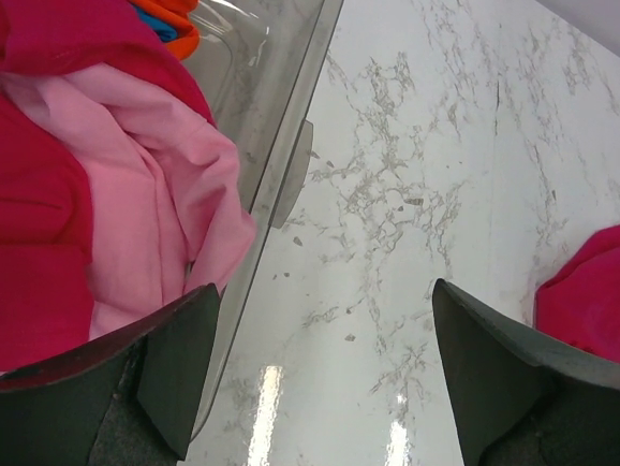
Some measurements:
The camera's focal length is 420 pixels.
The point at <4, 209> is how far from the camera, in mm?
Maybe 266 mm.

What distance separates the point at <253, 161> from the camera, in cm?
Looks like 39.8 cm.

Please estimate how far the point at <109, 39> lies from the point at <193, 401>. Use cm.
That's roughly 20.9 cm.

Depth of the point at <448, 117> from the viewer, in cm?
51.0 cm.

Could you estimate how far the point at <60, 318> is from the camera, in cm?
It's roughly 25.6 cm from the lens.

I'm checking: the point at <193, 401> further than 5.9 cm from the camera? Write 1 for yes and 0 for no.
1

